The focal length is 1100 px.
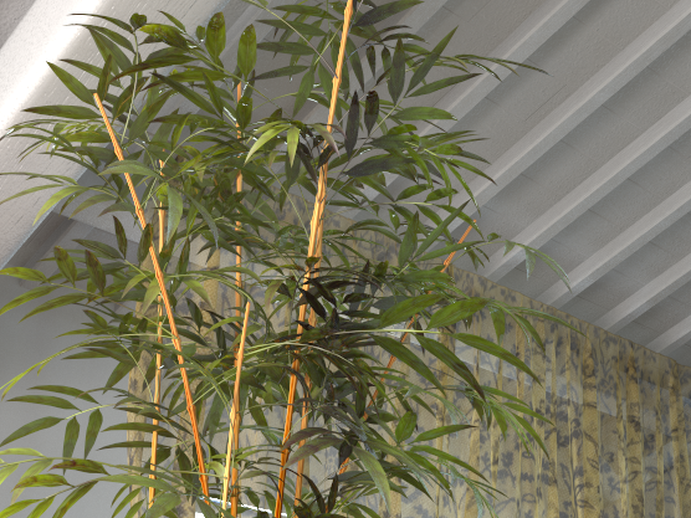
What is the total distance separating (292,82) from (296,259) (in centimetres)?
146

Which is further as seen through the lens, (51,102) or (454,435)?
(454,435)

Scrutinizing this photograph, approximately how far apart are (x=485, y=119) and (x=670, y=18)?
71 cm

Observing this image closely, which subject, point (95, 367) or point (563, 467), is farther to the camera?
point (563, 467)

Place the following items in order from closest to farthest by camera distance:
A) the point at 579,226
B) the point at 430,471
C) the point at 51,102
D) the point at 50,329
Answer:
the point at 430,471 → the point at 51,102 → the point at 50,329 → the point at 579,226

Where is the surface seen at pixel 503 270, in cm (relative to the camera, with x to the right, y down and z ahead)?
(66, 5, 473)

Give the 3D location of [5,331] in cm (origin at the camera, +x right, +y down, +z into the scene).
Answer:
(-126, 27, 401)

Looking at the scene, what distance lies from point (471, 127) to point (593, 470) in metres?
9.94

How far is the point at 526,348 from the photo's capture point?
367 inches

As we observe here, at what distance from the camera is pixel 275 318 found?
9.12 metres

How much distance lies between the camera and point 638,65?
3.97 meters

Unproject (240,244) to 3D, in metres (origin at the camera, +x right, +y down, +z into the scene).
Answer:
(-0.21, -0.03, 2.22)

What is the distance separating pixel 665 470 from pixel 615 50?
6677 mm

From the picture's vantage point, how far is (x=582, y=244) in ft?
15.8

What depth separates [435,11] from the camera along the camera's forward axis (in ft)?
11.7

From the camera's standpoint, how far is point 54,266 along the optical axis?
405 centimetres

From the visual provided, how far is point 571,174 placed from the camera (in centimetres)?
445

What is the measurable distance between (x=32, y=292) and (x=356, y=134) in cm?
72

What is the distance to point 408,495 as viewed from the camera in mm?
8833

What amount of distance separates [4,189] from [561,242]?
2583 mm

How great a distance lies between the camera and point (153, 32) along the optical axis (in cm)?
196

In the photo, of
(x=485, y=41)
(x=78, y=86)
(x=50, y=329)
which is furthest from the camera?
(x=50, y=329)

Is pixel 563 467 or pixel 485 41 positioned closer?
pixel 485 41
